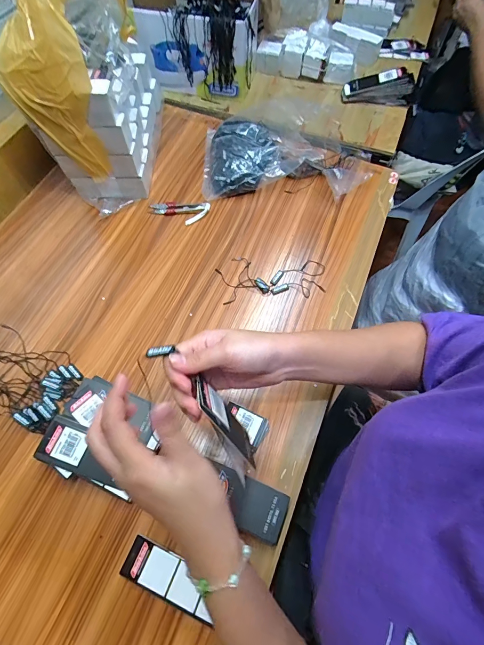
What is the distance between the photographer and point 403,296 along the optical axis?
0.90 m

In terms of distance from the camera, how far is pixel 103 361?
0.45 meters

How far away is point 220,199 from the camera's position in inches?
22.96

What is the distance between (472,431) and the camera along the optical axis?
22.2 cm

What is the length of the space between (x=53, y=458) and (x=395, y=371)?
39.9 centimetres

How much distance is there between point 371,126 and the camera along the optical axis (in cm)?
65.4

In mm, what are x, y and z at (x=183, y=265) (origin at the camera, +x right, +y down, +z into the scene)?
(-94, -92, 518)

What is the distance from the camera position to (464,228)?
0.67m

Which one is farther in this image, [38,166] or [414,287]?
[414,287]

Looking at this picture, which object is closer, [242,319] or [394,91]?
[242,319]

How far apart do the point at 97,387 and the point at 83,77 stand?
15.70 inches

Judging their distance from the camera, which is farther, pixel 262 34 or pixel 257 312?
pixel 262 34

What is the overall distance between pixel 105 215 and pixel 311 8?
2.314 ft

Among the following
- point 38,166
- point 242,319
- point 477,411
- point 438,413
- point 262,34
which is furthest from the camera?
point 262,34

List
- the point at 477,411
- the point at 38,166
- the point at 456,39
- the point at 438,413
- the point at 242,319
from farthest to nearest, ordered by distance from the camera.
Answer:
the point at 456,39, the point at 38,166, the point at 242,319, the point at 438,413, the point at 477,411

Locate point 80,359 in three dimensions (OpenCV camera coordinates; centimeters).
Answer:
(-22.7, 5.2, 45.1)

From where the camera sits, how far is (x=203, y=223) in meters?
0.56

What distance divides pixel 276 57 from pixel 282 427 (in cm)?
78.6

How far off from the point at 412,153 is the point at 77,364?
1123 millimetres

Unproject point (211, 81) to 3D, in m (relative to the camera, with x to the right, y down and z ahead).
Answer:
(-0.062, -0.499, 0.662)

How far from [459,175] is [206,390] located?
1.15 m

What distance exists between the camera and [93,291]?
494 millimetres

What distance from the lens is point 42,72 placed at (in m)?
0.40
